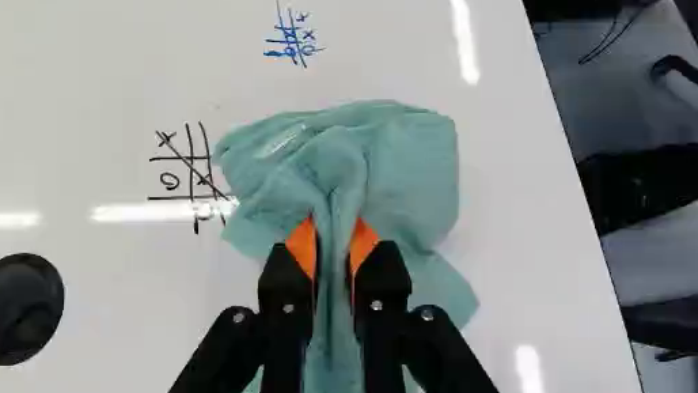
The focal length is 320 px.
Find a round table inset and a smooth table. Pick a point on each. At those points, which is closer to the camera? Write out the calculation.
Round table inset: at (12, 308), depth ~ 27.1 cm
Smooth table: at (87, 55), depth ~ 33.8 cm
Compare the depths: 27.1 < 33.8
Closer to the camera: round table inset
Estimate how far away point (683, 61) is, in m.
1.12
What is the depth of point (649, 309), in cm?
98.9
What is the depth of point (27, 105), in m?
0.32
